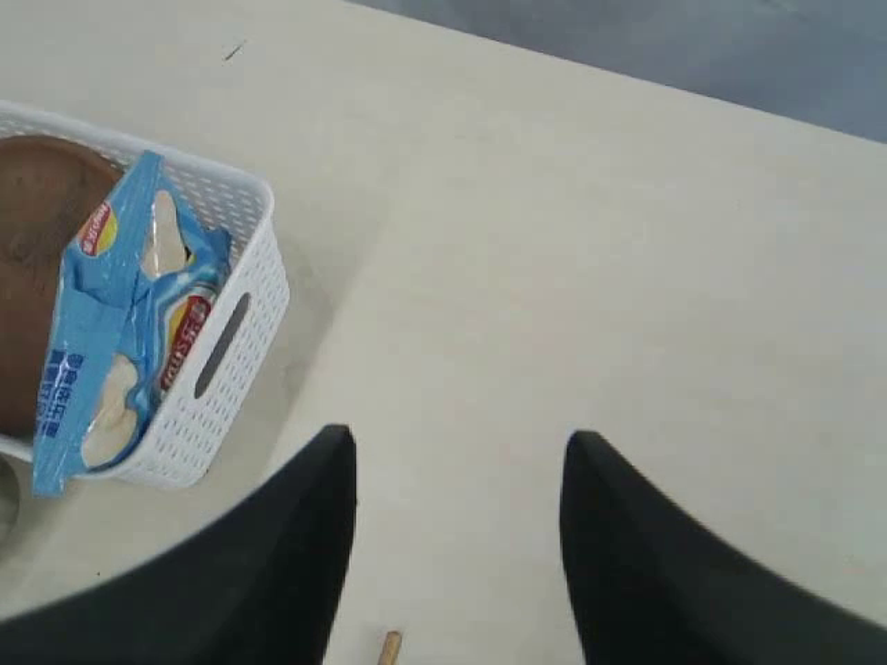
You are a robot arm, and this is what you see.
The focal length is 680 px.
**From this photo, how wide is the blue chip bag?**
5.4 centimetres

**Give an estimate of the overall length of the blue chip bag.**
11.3 centimetres

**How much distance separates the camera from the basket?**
30.2 centimetres

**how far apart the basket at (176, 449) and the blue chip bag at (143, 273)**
8.9 centimetres

